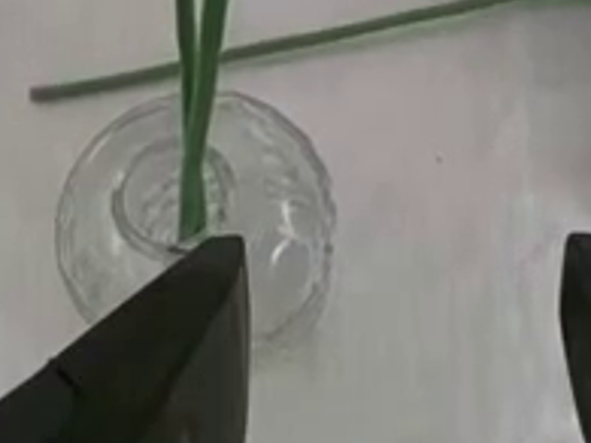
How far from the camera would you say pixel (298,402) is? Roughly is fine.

31 centimetres.

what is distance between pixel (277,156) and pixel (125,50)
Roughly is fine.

7 centimetres.

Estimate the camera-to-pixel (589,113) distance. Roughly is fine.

32 centimetres.

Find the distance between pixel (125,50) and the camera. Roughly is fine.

35 centimetres.

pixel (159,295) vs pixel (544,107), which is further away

Pixel (544,107).

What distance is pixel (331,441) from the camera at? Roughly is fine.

31 centimetres.

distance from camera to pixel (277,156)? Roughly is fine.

33 centimetres.

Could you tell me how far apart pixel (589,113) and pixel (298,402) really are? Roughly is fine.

13 centimetres.

